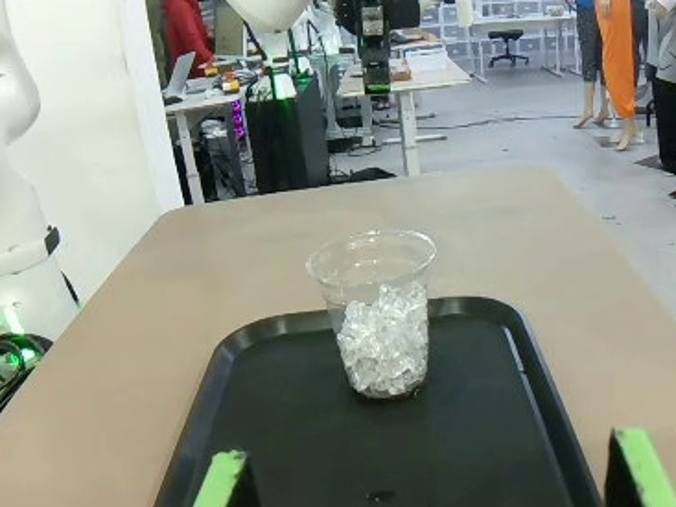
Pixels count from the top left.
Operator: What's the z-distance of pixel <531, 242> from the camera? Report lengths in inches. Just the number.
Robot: 26.5
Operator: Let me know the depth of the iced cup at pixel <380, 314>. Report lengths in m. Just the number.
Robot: 0.426
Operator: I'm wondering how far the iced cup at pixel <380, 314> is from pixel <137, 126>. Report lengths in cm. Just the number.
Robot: 163.9
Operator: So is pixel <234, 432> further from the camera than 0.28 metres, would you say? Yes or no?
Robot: yes
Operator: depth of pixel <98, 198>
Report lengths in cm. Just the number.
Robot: 194.0
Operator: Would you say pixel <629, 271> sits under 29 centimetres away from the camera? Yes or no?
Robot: no
